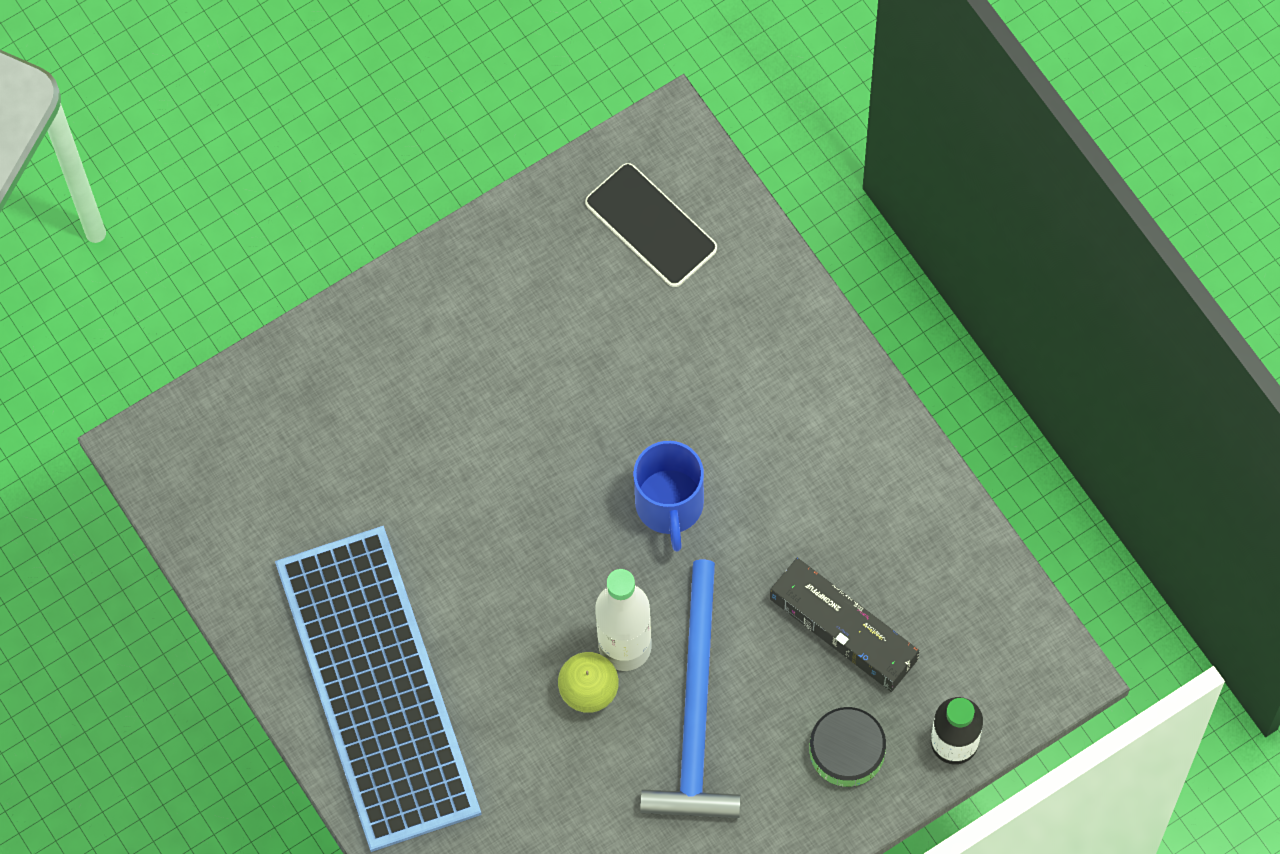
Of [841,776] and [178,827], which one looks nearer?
[841,776]

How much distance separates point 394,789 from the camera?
4.644 m

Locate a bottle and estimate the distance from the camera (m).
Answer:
(623, 622), 4.556 m

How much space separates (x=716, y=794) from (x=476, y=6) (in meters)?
1.578

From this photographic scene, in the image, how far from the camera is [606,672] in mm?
4642

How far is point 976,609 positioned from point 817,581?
18.7 cm

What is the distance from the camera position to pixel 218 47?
5795mm

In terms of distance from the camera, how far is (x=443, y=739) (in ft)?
15.288

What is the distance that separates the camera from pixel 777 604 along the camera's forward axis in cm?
472.2

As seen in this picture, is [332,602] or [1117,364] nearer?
[332,602]

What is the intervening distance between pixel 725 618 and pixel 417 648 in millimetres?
351

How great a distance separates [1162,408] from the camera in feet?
16.525

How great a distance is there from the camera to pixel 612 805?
4.648 metres

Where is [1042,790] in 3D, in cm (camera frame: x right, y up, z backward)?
(41.9, -37.8, -432.9)

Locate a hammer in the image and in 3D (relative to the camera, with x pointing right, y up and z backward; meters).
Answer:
(695, 716), at (0.062, -0.324, -4.655)

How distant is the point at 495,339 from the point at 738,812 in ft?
2.097

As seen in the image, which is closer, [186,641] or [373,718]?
[373,718]

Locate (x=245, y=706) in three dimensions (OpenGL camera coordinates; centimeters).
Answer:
(-51.8, -36.7, -546.3)

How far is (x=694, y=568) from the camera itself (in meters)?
4.721
